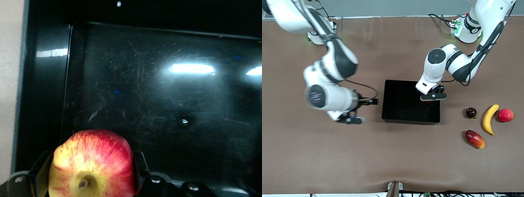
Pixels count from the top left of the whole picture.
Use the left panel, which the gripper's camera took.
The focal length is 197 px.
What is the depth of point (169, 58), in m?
0.233
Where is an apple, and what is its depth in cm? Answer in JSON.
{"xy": [91, 172], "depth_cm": 13.2}
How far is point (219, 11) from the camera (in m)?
0.175
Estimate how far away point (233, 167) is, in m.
0.230
